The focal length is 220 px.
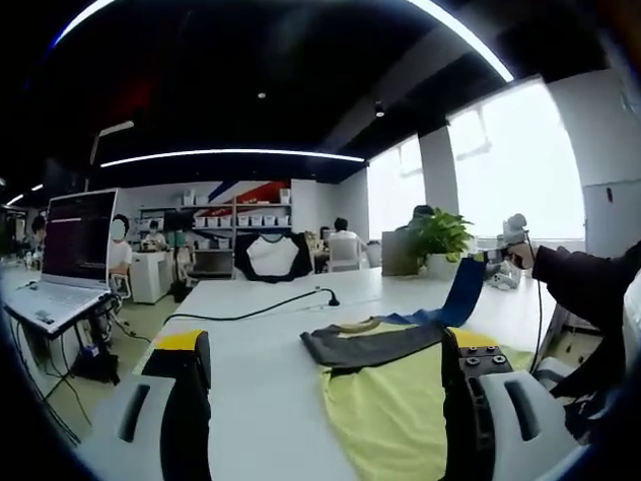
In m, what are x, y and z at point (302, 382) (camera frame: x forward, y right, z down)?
(0.290, -0.031, 0.229)

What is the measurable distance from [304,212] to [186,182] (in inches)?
133.12

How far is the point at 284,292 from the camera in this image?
877mm

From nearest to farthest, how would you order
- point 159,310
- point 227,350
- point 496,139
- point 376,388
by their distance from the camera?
point 376,388 → point 227,350 → point 496,139 → point 159,310

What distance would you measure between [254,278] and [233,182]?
4.812 meters

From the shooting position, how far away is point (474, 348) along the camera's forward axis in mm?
73

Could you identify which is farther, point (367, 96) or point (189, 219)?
point (189, 219)

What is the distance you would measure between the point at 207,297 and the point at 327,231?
3.116m

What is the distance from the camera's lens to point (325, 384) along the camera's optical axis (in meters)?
0.269

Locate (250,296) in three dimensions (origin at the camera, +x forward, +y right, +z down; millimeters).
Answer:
(795, -281, 223)

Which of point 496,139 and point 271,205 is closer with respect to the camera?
point 496,139

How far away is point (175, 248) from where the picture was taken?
10.359 ft

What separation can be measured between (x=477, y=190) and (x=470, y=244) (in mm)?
1696

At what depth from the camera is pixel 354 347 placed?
39.0 centimetres

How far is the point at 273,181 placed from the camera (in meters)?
5.494

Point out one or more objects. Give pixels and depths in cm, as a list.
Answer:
- white bench (260,402): 23.2 cm
- garment (397,388): 25.1 cm

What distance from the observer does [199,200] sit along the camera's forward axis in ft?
15.744

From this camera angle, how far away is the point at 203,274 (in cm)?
447.2
